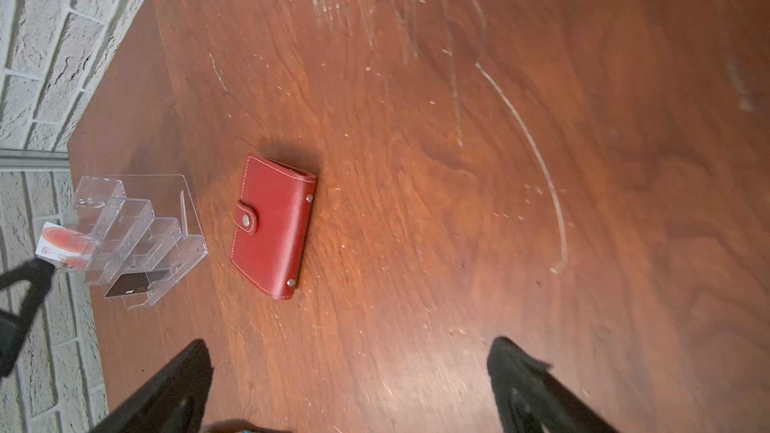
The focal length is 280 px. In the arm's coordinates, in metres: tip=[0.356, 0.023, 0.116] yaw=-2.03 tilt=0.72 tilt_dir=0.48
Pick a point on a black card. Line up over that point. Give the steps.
Black card: at (129, 284)
Going straight down, the gripper lands at: (442, 265)
Offset right in the picture ≈ -0.428 m
Offset up in the picture ≈ -0.093 m
Picture right, in the arm's axes = (cos(yaw), sin(yaw)) = (cos(-2.03), sin(-2.03)) = (-0.443, -0.896)
Picture up, in the arm's axes = (-sin(yaw), cos(yaw)) = (0.896, -0.443)
Move = offset right · picture right + offset up · picture up = -0.428 · (-0.443, -0.896) + (-0.093) · (0.896, -0.443) = (0.106, 0.425) m
Goal = tip + move = (0.356, 0.023) + (0.106, 0.425) = (0.462, 0.448) m
Distance to move = √(0.106² + 0.425²) = 0.438 m
Lined up already (within 0.02 m)? 0.438 ≥ 0.02, so no
